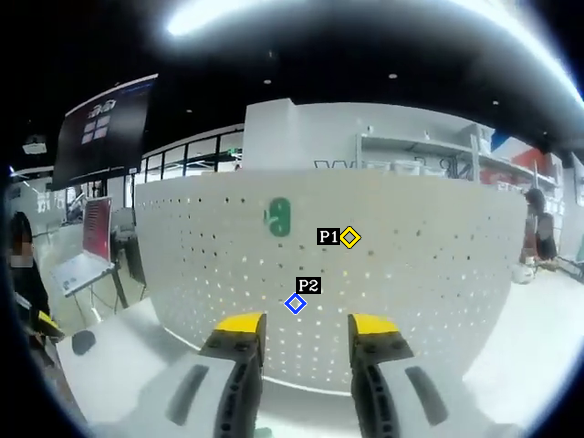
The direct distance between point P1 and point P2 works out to 0.11 m.
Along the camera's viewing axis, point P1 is 0.20 m out.
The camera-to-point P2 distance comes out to 0.23 m.
